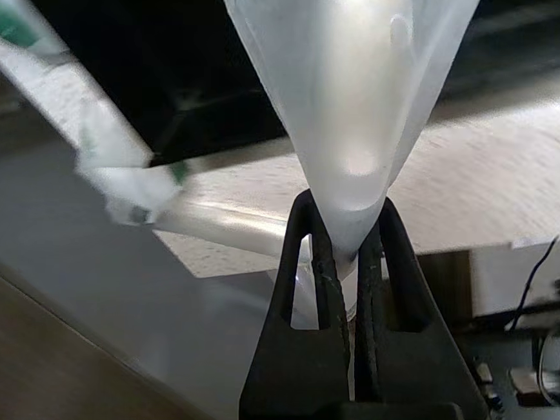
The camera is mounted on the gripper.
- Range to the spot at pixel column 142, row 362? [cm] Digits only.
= 137.0
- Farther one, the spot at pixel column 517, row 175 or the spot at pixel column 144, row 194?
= spot at pixel column 144, row 194
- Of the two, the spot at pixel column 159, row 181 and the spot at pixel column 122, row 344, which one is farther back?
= spot at pixel column 122, row 344
